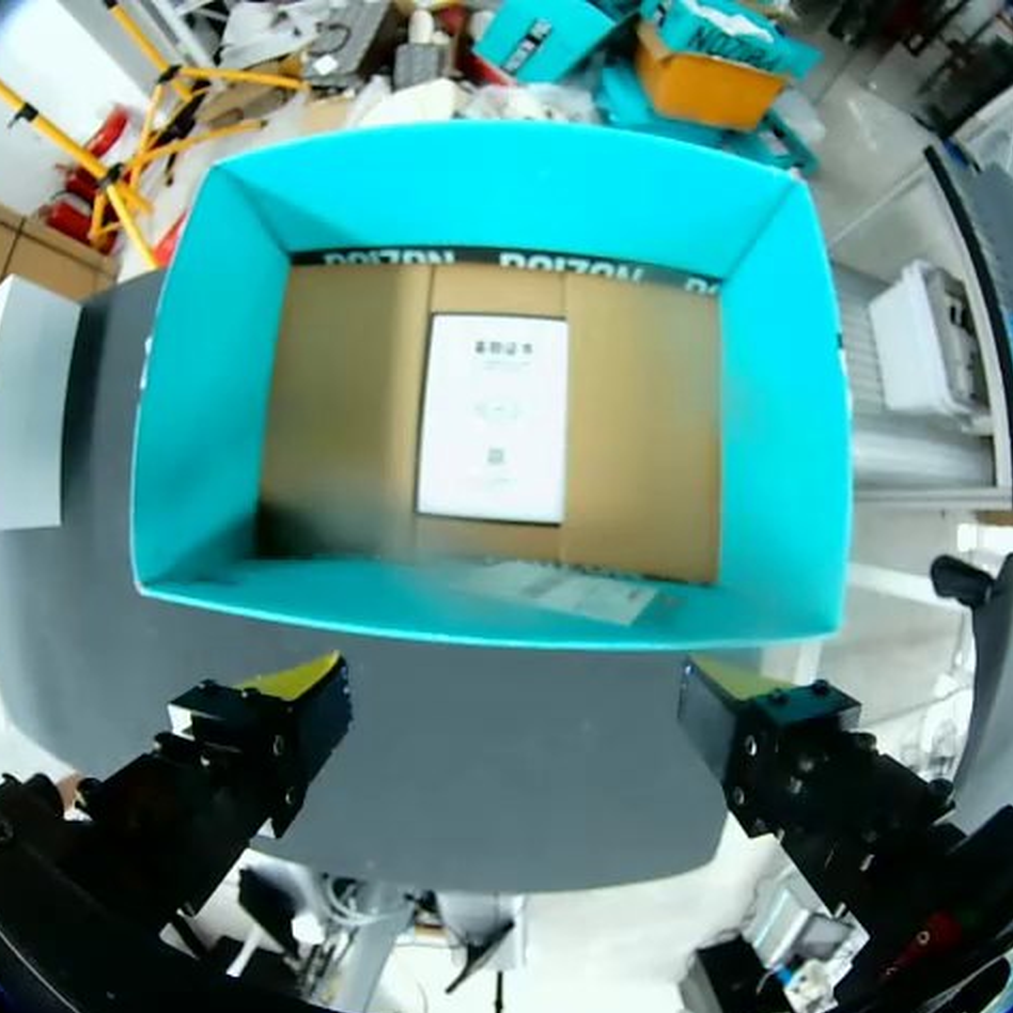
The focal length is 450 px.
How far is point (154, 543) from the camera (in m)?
0.207
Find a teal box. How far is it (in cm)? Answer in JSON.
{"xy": [276, 204], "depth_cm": 24.9}
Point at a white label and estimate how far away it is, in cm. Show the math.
Pixel: (490, 454)
Opposite edges: (489, 518), (497, 317)
Apparent size = √((497 - 489)² + (518 - 317)²) = 201 px
Real size ≈ 16.1 cm
Depth = focal length · real size / apparent size = 450 · 16.1 / 201 = 36.0 cm
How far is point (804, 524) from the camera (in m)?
0.235
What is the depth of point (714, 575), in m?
0.341
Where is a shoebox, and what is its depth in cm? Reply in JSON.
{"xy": [362, 460], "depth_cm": 34.3}
